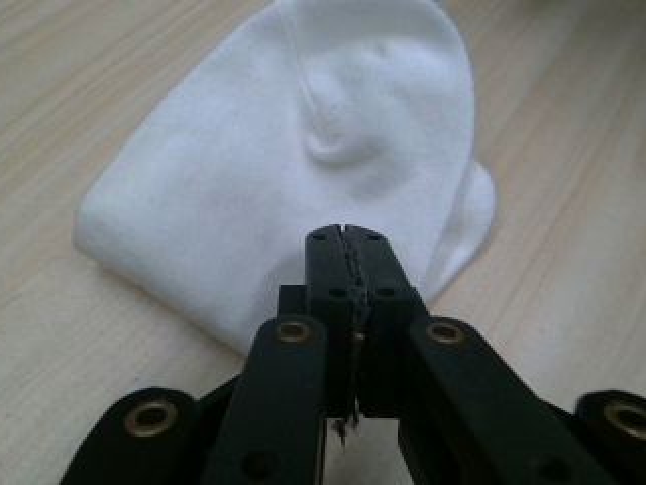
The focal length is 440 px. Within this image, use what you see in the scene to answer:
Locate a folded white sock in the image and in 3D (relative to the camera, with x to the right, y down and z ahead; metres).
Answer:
(301, 160), at (-0.005, -0.019, 0.101)

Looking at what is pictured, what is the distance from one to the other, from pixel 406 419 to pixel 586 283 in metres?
0.08

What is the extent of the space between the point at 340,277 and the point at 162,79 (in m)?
0.11

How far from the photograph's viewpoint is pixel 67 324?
0.353ft

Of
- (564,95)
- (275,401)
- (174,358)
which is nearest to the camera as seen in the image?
(275,401)

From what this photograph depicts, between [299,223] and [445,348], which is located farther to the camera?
[299,223]

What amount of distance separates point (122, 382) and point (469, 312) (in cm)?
9.0

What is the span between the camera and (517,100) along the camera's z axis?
6.10 inches

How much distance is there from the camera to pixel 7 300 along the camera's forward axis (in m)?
0.11

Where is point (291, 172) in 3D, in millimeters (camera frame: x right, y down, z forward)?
(-7, -16, 100)

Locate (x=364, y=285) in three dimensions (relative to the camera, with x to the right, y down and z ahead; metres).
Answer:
(0.007, 0.008, 0.078)

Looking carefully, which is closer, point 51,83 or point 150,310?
point 150,310

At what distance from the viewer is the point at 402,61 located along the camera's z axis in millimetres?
100

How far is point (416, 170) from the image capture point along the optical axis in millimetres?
100

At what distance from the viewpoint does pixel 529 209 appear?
13.5cm

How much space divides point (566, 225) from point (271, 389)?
0.11 metres

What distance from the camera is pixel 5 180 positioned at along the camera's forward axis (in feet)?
0.40

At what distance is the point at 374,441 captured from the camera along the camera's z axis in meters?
0.09
